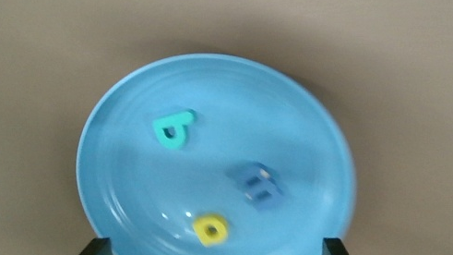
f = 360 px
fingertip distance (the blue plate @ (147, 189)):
133 millimeters
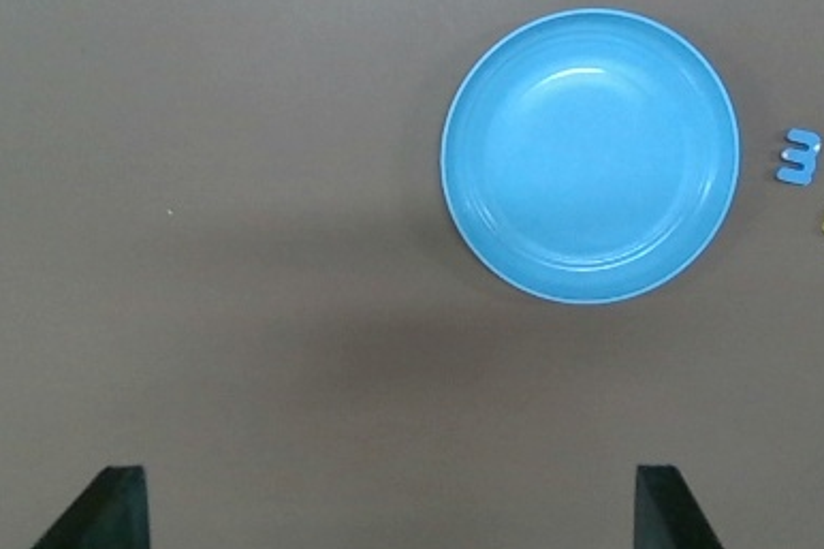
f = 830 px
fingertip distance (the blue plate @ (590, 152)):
421 millimeters
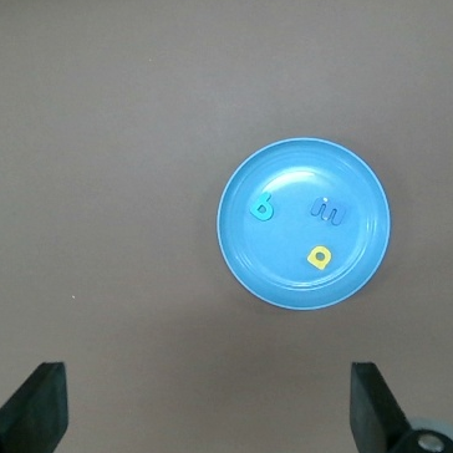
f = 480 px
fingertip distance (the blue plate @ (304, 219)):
414 millimeters
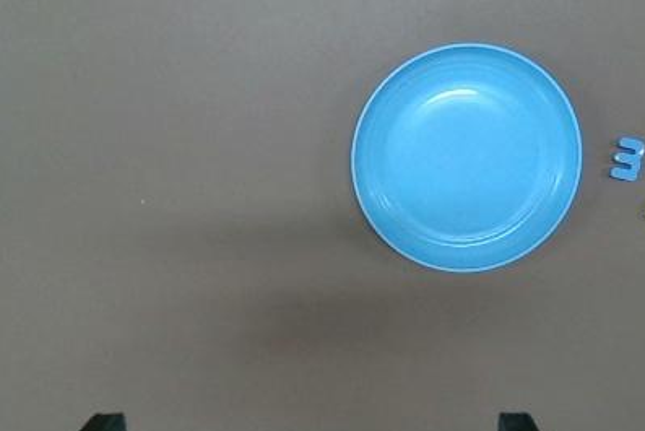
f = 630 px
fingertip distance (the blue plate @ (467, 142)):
418 millimeters
